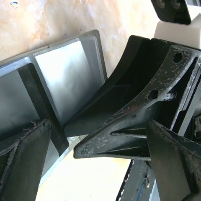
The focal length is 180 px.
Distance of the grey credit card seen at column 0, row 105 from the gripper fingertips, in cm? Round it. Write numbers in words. seven centimetres
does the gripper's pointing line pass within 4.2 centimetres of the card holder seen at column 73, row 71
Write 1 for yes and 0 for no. 1
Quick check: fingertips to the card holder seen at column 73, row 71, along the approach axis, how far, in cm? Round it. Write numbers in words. six centimetres
